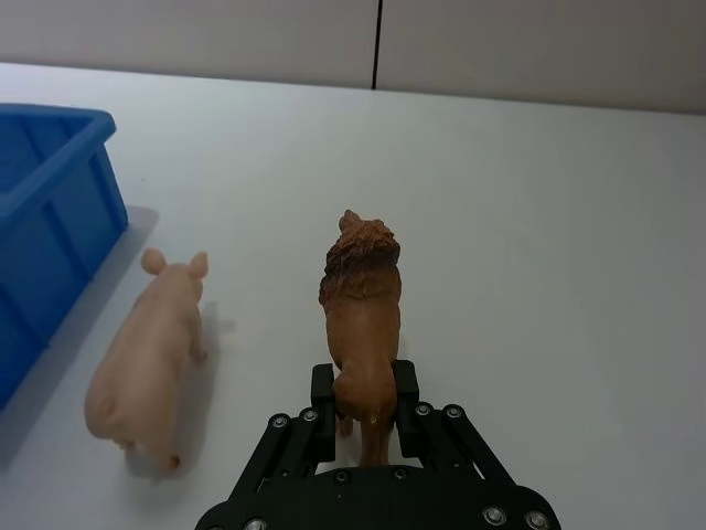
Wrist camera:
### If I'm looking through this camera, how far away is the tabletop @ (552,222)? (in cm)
31.8 centimeters.

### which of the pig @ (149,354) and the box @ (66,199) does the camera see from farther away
The box.

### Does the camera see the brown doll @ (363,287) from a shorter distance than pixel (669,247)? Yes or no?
Yes.

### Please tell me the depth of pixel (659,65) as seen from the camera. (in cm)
44.5 centimeters.

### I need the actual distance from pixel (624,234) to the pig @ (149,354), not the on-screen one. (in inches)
12.5 inches.

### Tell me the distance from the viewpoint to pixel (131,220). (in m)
0.297 meters.

